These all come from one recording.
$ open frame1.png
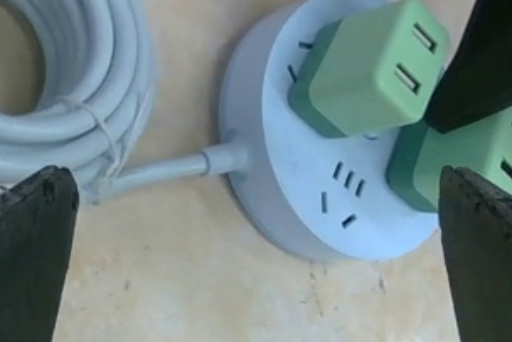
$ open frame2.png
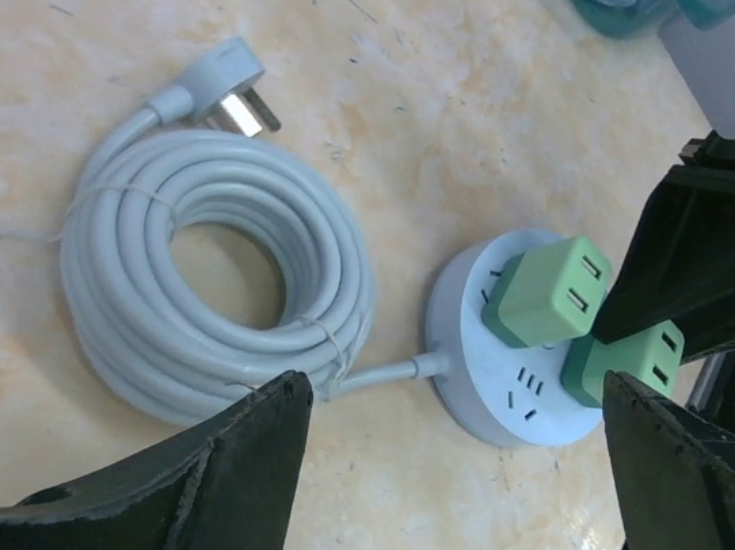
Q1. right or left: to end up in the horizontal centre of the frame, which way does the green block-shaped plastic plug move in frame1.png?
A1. left

